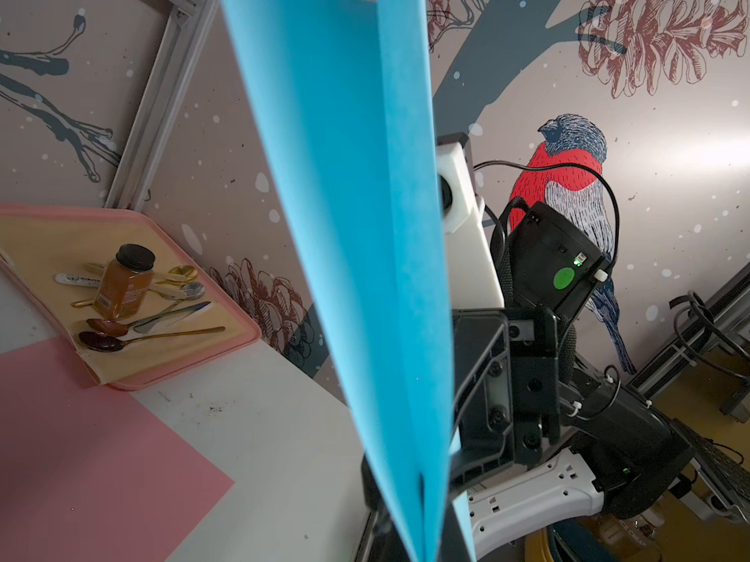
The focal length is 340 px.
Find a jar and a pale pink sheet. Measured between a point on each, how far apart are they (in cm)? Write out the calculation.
Jar: at (126, 281), depth ≈ 48.8 cm
Pale pink sheet: at (75, 490), depth ≈ 35.4 cm
Gap in the image plane ≈ 21.9 cm
Depth gap = 48.8 - 35.4 = 13.4 cm
Straight-line distance = √(gap in the image plane² + depth gap²) = √(21.9² + 13.4²) = 25.7 cm
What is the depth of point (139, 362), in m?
0.49
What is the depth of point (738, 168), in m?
0.55
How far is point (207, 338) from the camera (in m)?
0.60
